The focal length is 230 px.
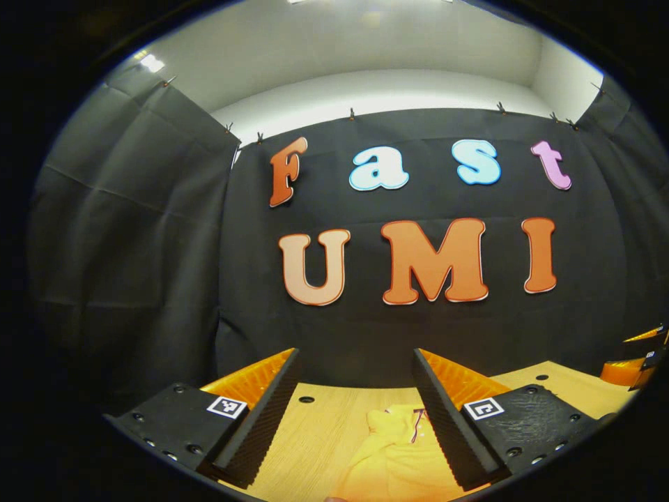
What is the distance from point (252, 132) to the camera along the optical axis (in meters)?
1.386

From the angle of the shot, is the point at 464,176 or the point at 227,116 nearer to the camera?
the point at 464,176

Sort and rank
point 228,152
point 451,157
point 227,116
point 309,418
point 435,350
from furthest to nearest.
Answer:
point 227,116, point 228,152, point 451,157, point 435,350, point 309,418

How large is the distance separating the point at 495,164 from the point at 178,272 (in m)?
1.414

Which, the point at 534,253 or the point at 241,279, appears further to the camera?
the point at 241,279

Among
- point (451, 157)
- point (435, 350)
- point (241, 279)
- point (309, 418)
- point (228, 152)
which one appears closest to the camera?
point (309, 418)

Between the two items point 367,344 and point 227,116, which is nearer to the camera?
point 367,344

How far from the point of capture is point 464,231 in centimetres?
69.7

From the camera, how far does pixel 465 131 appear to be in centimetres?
78.6

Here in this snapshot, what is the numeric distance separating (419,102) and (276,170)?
96.9 centimetres

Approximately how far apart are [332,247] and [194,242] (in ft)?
2.043

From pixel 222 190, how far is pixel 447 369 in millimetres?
1285

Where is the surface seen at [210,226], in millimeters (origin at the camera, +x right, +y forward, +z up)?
(-605, 957, 133)

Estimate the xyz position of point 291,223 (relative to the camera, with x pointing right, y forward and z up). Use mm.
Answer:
(-192, 973, 139)

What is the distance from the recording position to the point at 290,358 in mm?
126

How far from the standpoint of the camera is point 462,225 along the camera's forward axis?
0.704m

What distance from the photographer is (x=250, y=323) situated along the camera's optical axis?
89.7 cm

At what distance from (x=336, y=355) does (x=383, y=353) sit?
0.188 meters

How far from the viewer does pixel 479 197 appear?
704mm

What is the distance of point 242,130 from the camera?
4.686 feet

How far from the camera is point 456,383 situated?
81mm

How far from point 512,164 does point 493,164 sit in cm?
10.3

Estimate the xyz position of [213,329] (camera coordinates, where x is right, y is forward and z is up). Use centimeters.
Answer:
(-53.9, 82.0, -38.0)
